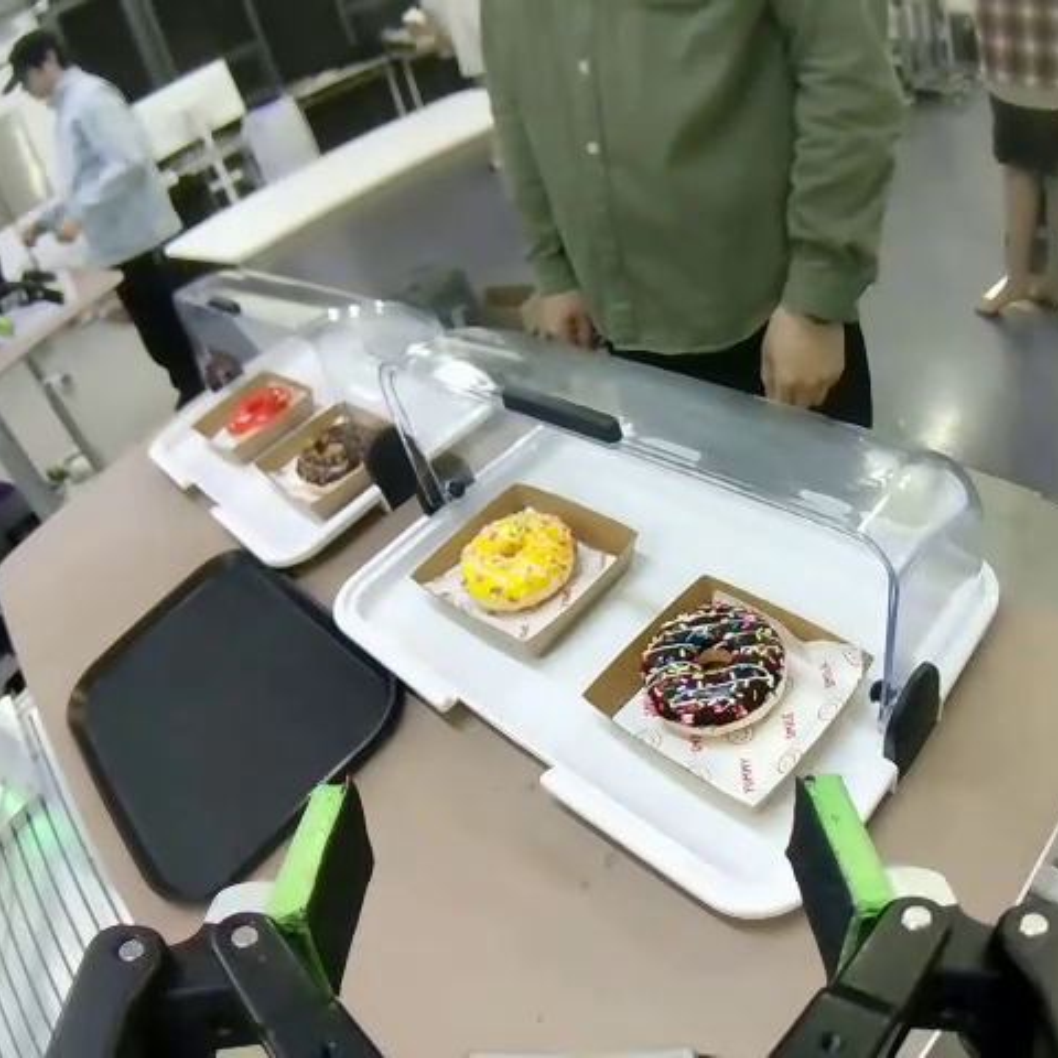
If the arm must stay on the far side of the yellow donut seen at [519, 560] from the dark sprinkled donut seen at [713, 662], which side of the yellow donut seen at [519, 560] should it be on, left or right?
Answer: left
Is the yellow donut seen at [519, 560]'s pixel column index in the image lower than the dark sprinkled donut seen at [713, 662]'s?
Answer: yes
